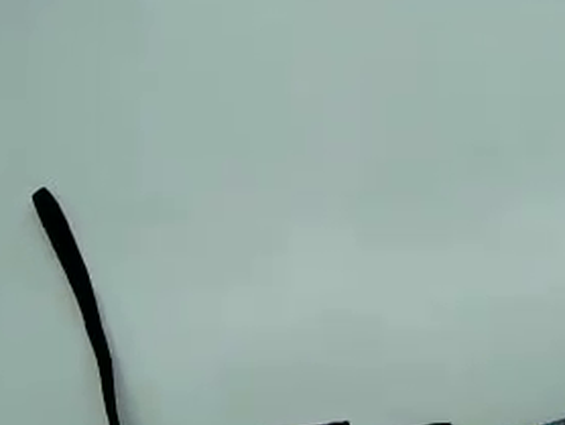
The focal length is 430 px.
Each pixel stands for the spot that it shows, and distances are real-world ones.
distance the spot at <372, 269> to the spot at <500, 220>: 71 millimetres.
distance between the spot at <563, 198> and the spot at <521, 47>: 128 millimetres.
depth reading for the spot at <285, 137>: 222 millimetres.
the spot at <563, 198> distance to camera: 195 millimetres.
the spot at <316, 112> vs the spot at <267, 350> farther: The spot at <316, 112>.
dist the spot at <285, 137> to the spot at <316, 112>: 23 millimetres.
